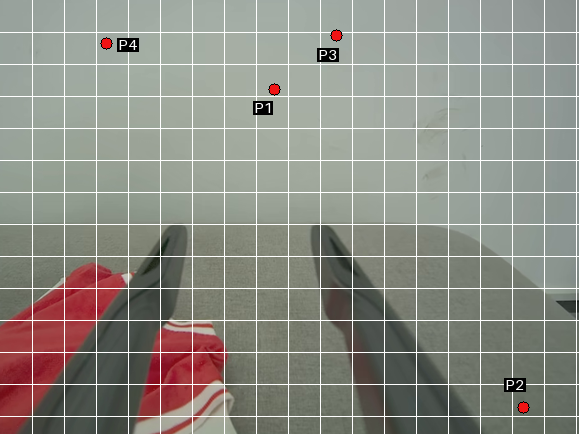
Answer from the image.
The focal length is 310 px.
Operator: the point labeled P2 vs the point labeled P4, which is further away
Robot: Probably the point labeled P4.
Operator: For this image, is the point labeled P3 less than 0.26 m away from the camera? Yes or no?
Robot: no
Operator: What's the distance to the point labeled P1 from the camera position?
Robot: Depth: 0.554 m.
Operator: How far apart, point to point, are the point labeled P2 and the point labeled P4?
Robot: About 0.701 m apart.
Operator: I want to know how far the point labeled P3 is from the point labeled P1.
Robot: Close to 0.133 m.
